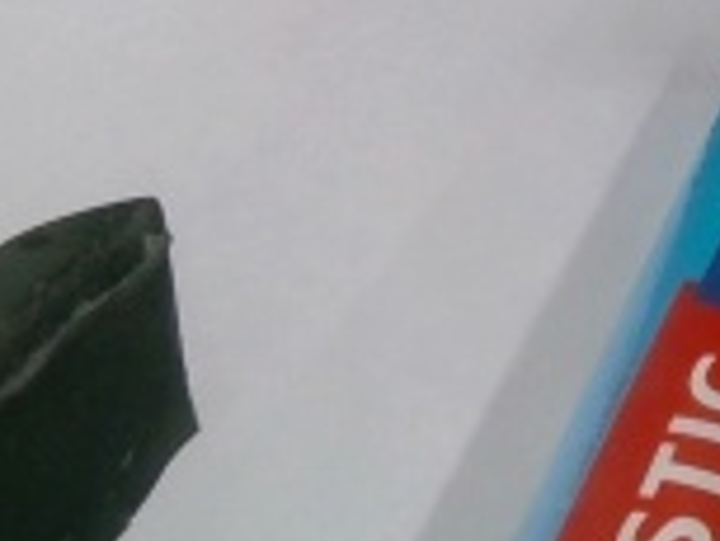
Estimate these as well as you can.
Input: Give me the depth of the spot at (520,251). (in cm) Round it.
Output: About 27 centimeters.
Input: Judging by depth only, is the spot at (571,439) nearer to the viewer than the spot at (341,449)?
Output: Yes.
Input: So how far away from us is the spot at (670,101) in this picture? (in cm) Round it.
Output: About 33 centimeters.
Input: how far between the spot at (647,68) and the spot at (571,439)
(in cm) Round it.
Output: About 22 centimeters.
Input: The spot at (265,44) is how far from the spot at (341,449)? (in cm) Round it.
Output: About 19 centimeters.
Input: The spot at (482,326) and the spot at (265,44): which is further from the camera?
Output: The spot at (265,44).
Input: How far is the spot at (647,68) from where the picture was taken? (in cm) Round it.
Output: About 35 centimeters.
